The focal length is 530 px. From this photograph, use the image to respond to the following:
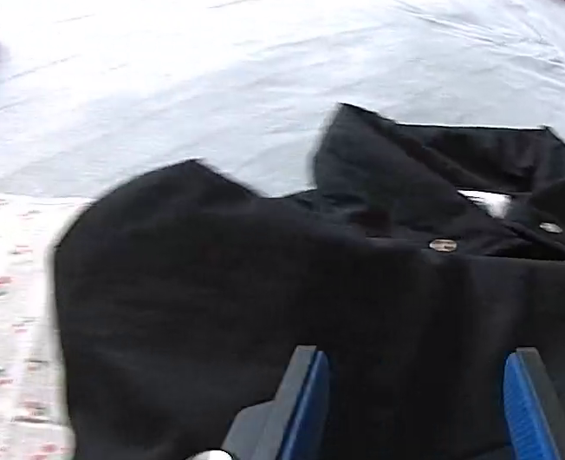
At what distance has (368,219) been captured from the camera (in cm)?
36.6

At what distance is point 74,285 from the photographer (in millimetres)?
244

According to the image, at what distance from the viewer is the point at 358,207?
37.6 centimetres

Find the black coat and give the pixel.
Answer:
(435, 292)

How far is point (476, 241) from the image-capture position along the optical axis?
345mm

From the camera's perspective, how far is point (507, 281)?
0.970 ft

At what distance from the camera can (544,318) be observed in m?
0.284

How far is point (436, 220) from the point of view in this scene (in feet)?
1.189
